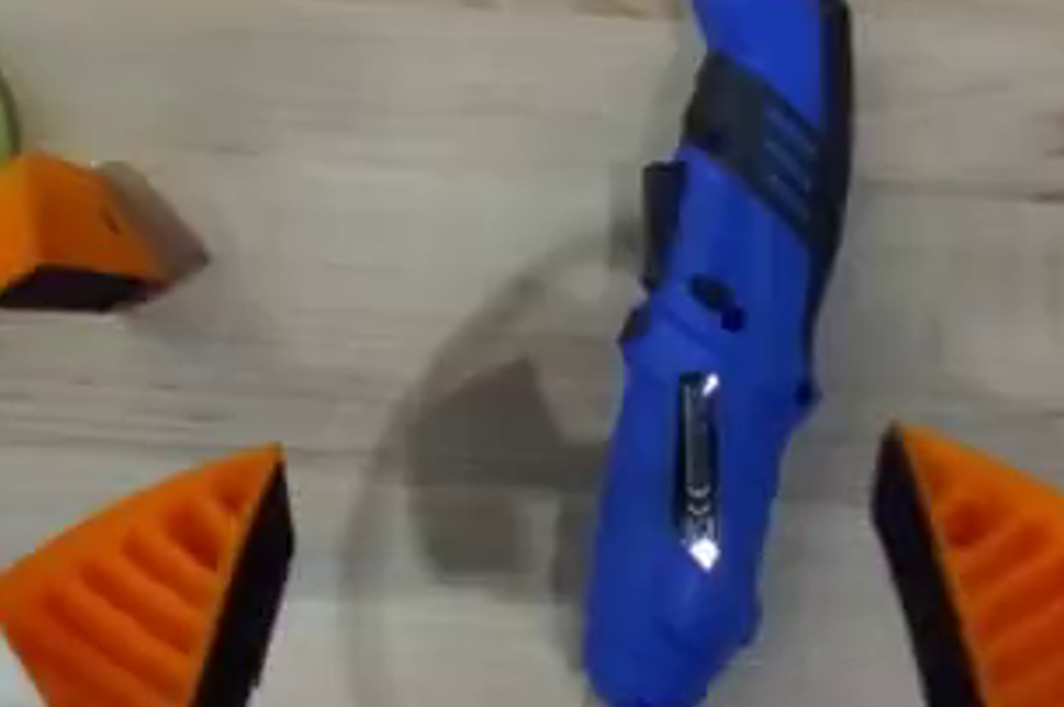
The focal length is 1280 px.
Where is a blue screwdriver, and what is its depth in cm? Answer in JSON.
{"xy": [722, 355], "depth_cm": 33.7}
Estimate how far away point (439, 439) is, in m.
0.381
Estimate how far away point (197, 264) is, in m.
0.378
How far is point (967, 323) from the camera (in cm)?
37.8
